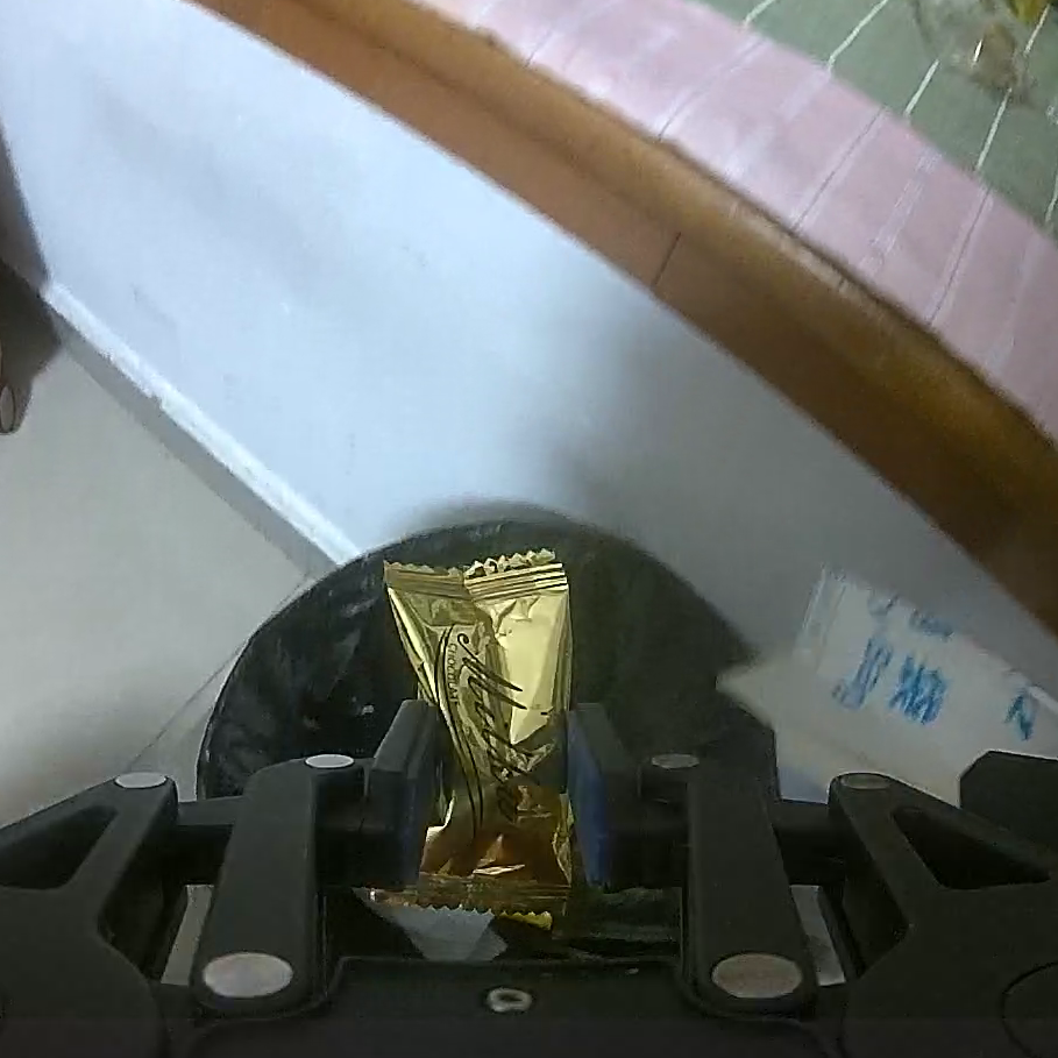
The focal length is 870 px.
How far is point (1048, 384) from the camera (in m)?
0.213
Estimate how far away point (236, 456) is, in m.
0.748
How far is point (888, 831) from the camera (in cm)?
8.0
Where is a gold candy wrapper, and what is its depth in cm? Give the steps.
Position in the image: (484, 633)
Endpoints: (475, 563), (499, 913)
Size in pixels = sqrt((499 - 475)^2 + (913 - 563)^2) = 351 px
True size ≈ 6.8 cm
Depth = focal length * true size / size in pixels = 870 * 6.8 / 351 = 16.9 cm
